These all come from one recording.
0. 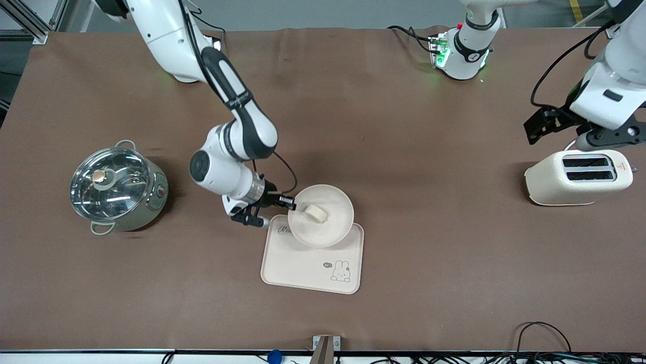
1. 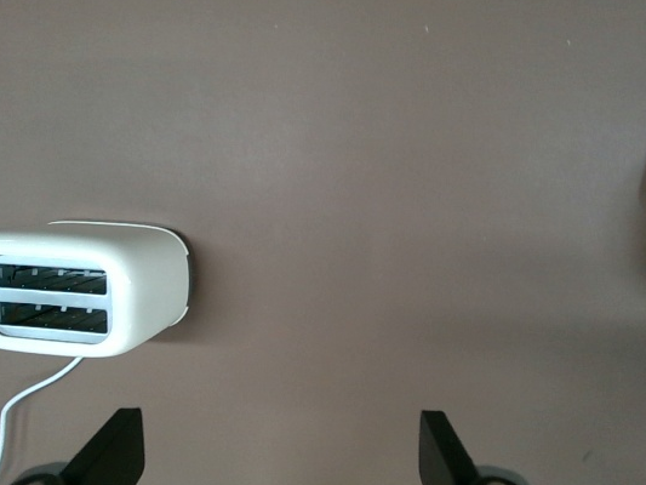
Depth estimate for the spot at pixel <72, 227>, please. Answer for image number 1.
approximately 0.584 m
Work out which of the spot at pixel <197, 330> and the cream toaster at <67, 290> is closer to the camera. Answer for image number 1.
the cream toaster at <67, 290>
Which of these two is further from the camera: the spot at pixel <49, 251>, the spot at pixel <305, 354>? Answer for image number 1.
the spot at pixel <305, 354>
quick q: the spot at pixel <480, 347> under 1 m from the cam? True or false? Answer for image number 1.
true
